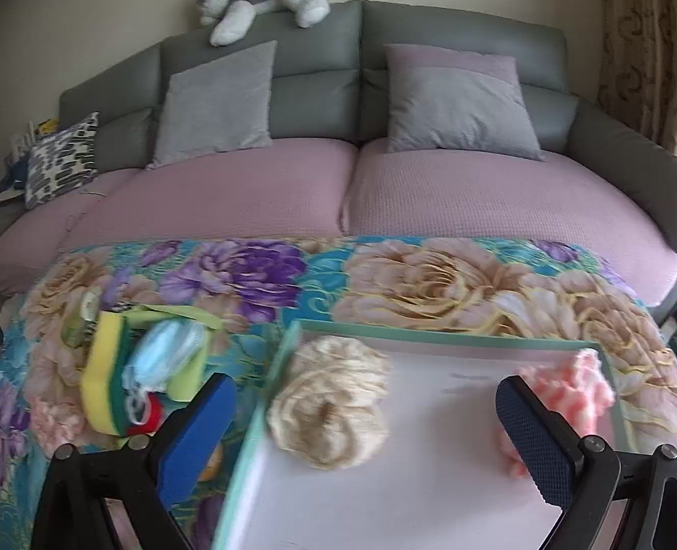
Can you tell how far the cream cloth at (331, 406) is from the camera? 20.8 cm
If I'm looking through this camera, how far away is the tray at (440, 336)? 25.1 cm
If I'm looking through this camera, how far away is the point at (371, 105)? 86.0 cm
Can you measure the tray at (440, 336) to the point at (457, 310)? 7.0 cm
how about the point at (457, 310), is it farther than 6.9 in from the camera yep
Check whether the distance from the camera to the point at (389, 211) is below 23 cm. nope
